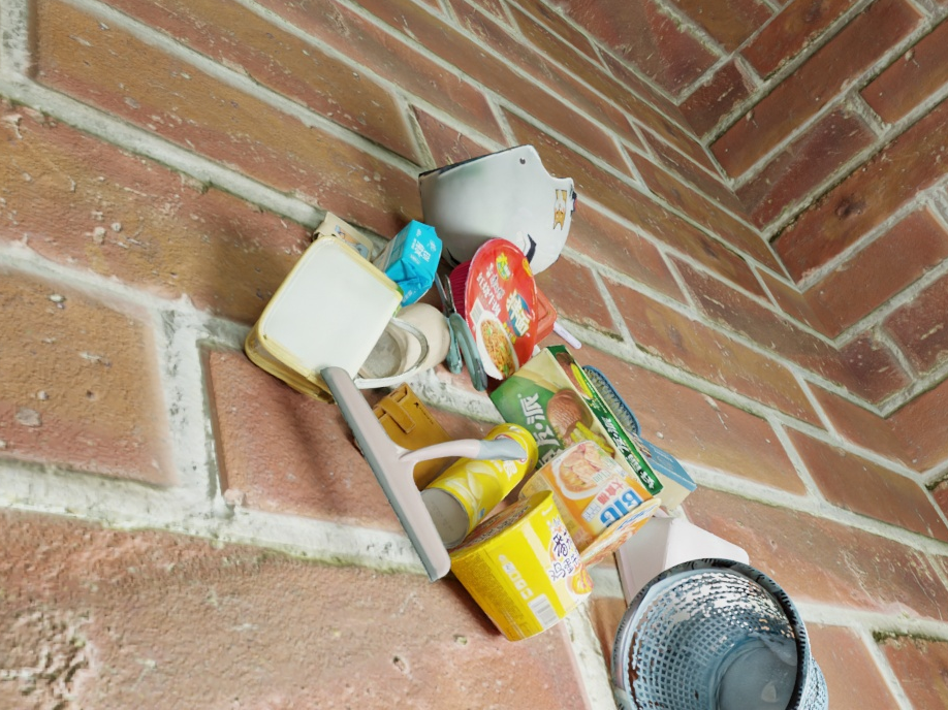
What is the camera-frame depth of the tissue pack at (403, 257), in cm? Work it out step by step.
Edge pixels: (434, 227), (386, 275)
True size parallel to the image plane ≈ 8.9 cm
Size in pixels = √((434 - 386)² + (275 - 227)²) = 68 px
Focal length ≈ 950 px
Depth = focal length · true size / size in pixels = 950 · 8.9 / 68 = 124.3 cm
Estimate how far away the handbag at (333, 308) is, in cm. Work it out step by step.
Edge pixels: (365, 258), (284, 382)
True size parallel to the image plane ≈ 16.1 cm
Size in pixels = √((365 - 284)² + (382 - 258)²) = 148 px
Depth = focal length · true size / size in pixels = 950 · 16.1 / 148 = 103.3 cm
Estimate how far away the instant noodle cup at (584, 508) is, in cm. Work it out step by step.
Edge pixels: (546, 462), (626, 540)
True size parallel to the image plane ≈ 13.5 cm
Size in pixels = √((626 - 546)² + (540 - 462)²) = 112 px
Depth = focal length · true size / size in pixels = 950 · 13.5 / 112 = 114.5 cm
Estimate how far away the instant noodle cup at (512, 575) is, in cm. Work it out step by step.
Edge pixels: (472, 598), (572, 538)
True size parallel to the image plane ≈ 12.2 cm
Size in pixels = √((572 - 472)² + (598 - 538)²) = 117 px
Depth = focal length · true size / size in pixels = 950 · 12.2 / 117 = 99.1 cm
